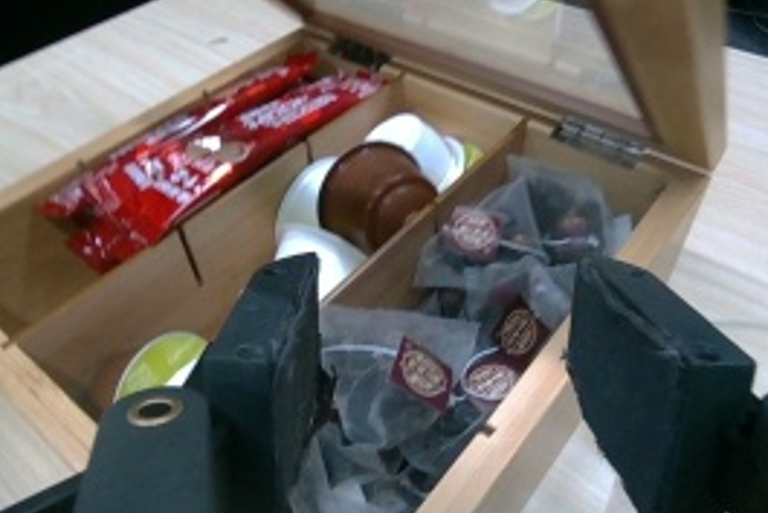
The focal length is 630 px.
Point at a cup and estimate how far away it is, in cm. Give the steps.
Location: (375, 192)
Opposite edges: (327, 228), (412, 158)
Span in the image = √((412 - 327)² + (228 - 158)²) = 110 px
Physical span ≈ 4.5 cm
Distance = focal length × physical span / span in the image = 630 × 4.5 / 110 = 25.8 cm
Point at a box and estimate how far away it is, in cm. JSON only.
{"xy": [505, 62], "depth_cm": 27.5}
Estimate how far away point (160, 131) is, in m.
0.281
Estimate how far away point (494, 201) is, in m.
0.248
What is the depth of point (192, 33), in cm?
51.6
